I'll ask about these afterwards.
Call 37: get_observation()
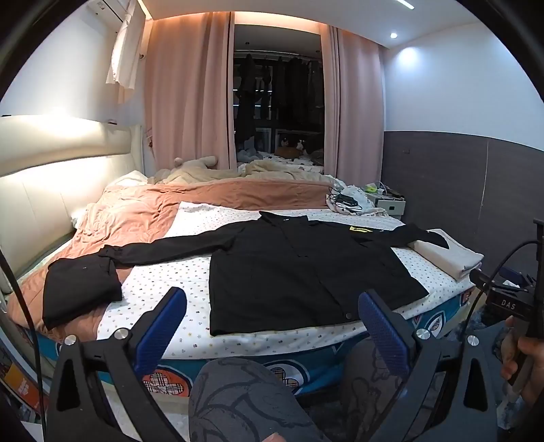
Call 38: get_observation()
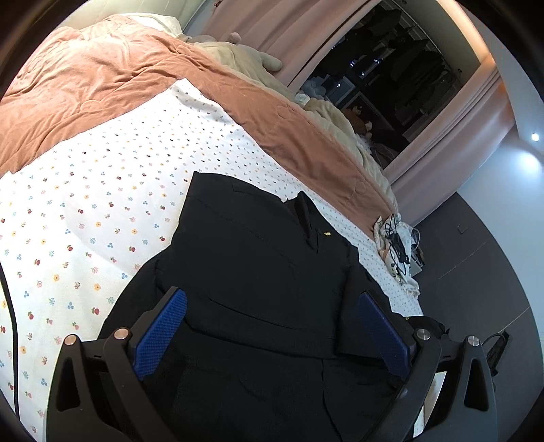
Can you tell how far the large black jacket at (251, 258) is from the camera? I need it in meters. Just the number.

0.28

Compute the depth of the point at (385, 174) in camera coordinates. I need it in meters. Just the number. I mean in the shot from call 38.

1.42

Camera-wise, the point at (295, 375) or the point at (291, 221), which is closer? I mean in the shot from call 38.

point at (295, 375)

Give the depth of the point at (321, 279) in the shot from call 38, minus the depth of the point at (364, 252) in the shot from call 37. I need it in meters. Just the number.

-0.27

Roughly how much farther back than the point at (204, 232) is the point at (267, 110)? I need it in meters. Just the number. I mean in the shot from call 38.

0.31

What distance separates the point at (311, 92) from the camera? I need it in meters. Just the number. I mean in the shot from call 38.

1.39

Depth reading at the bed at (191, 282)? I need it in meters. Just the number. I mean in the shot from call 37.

0.52

